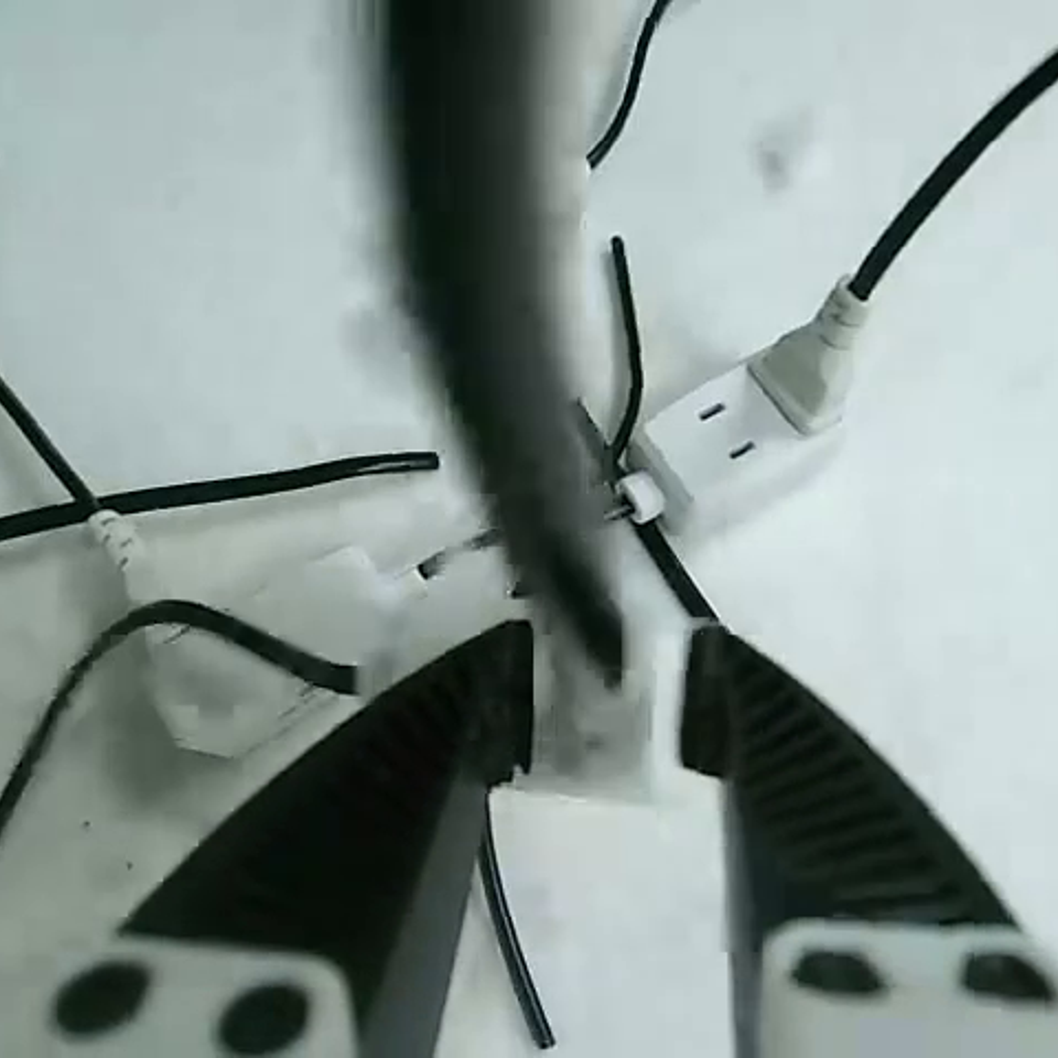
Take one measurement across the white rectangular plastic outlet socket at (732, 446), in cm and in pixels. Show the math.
Real span ≈ 3.1 cm
Edge pixels: (696, 388), (766, 500)
Span in pixels = √((766 − 696)² + (500 − 388)²) = 132 px
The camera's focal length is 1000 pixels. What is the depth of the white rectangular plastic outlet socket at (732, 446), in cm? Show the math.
Distance = focal length × real span / span in pixels = 1000 × 3.1 / 132 = 23.5 cm
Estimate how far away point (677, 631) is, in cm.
23.5
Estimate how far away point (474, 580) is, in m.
0.238
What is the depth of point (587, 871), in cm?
21.4
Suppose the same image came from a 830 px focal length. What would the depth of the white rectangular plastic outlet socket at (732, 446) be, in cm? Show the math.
Distance = focal length × real span / span in pixels = 830 × 3.1 / 132 = 19.5 cm
